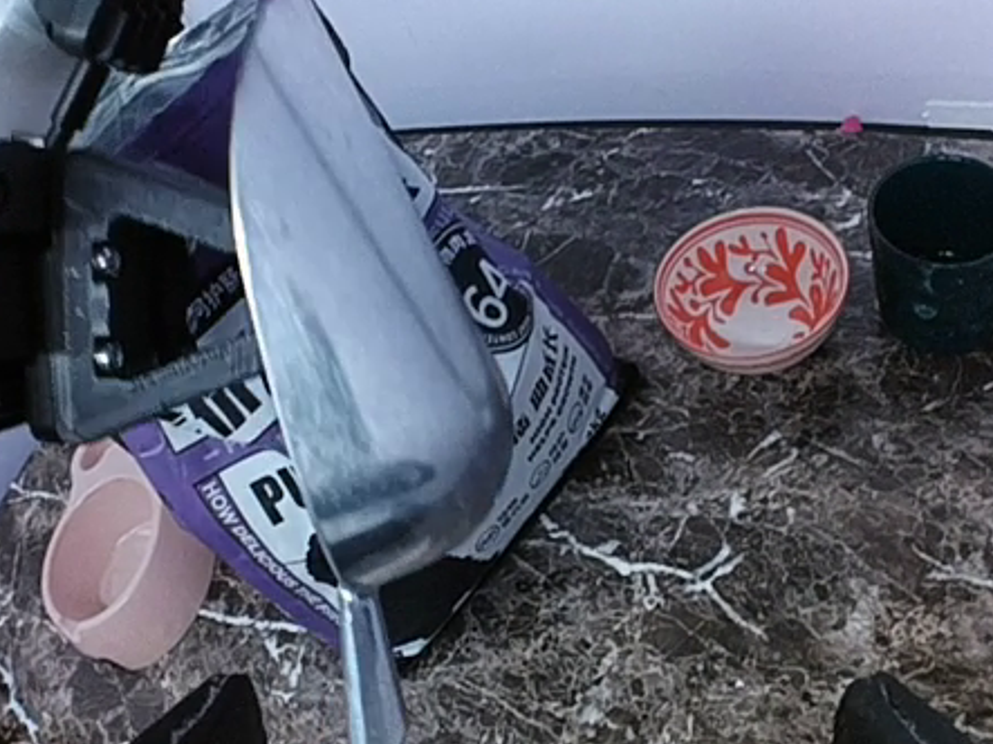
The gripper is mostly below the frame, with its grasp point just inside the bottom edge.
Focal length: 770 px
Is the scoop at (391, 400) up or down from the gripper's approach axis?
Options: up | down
up
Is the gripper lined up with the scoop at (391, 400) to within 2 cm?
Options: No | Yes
No
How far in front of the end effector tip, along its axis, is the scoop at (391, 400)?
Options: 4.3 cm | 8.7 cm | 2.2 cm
4.3 cm
